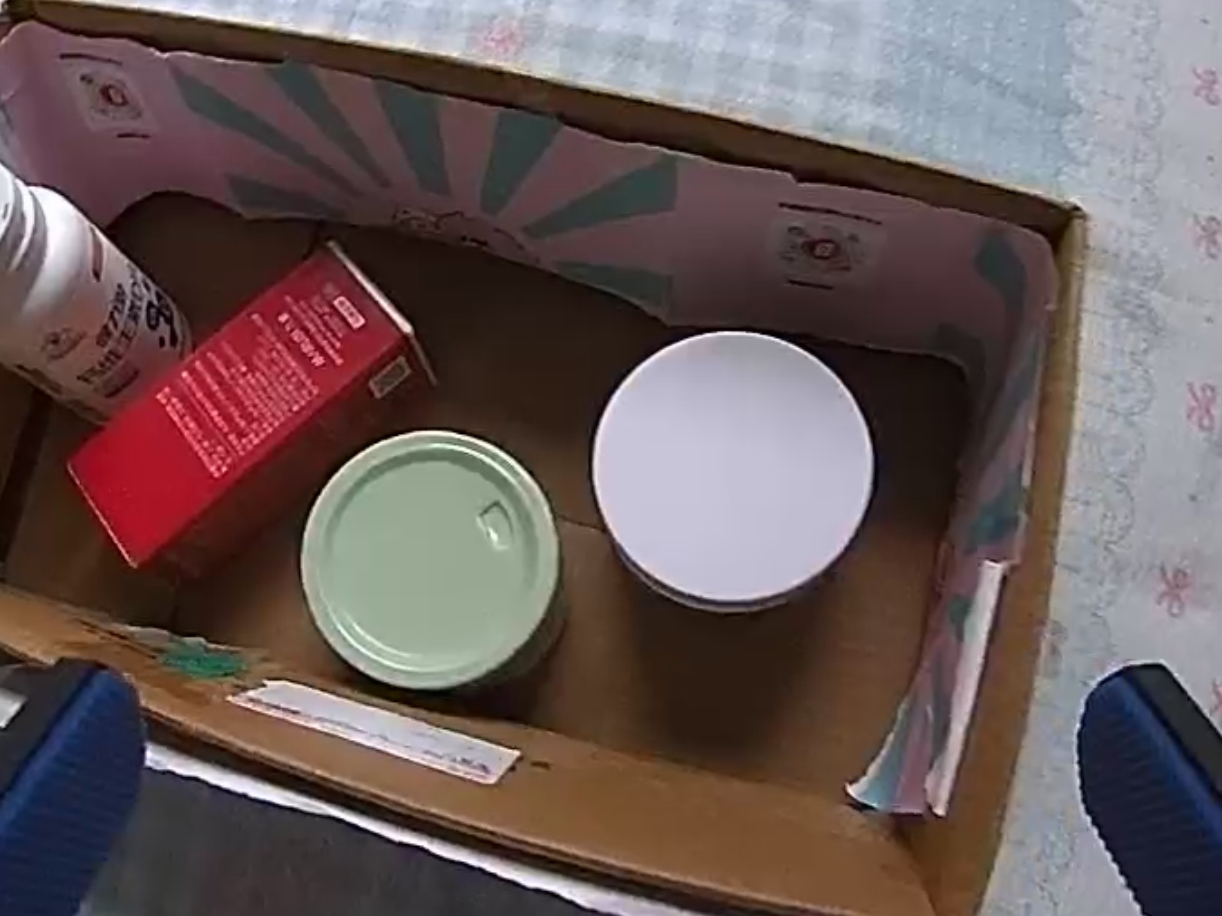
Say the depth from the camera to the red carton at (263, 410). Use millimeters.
300 mm
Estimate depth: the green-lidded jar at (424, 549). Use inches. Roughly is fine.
11 in
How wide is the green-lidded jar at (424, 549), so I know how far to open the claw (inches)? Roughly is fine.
3 in
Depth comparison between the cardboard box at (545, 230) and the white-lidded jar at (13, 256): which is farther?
the cardboard box
